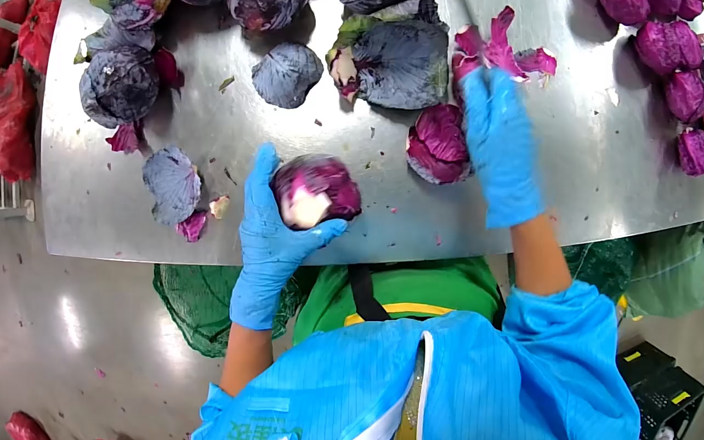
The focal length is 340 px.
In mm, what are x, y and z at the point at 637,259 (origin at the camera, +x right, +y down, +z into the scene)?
(948, 155, 812)

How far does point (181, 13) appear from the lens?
0.450 m

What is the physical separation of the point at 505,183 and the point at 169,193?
1.537 ft

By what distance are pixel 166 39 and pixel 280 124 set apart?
0.281 m

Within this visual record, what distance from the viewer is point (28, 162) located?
1.232m

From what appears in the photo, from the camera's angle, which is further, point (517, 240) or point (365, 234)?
point (365, 234)

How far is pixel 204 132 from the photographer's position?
18.44 inches

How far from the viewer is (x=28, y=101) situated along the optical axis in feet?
3.714

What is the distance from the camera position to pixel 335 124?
18.04 inches

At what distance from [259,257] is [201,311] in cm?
45.8

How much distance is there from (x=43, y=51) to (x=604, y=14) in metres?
1.755

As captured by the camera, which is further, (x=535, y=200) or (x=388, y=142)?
(x=388, y=142)

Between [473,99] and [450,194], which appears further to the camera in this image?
[450,194]

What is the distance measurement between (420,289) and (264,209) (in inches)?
9.10

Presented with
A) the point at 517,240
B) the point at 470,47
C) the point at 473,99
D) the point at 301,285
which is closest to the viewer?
the point at 473,99

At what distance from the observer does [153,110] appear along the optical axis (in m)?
0.476

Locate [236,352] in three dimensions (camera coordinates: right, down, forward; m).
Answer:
(-0.131, 0.156, 0.353)

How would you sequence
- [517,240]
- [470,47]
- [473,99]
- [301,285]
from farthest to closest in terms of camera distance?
[301,285] → [470,47] → [517,240] → [473,99]

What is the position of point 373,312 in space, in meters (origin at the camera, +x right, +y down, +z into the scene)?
(0.027, 0.114, 0.403)

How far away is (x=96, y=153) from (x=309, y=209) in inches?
17.75

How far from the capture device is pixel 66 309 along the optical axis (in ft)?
4.565

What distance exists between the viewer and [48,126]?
484 millimetres

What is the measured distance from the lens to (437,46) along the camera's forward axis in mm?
391
